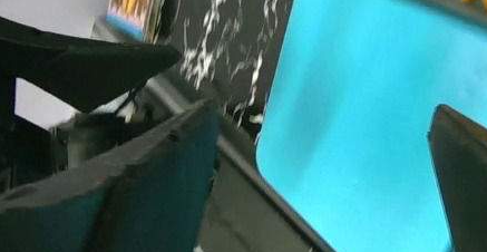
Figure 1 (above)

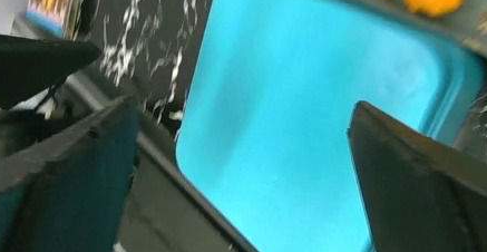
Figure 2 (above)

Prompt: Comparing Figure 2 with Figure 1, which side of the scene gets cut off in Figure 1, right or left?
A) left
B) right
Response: B) right

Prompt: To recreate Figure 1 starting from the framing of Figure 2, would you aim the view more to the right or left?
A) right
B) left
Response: B) left

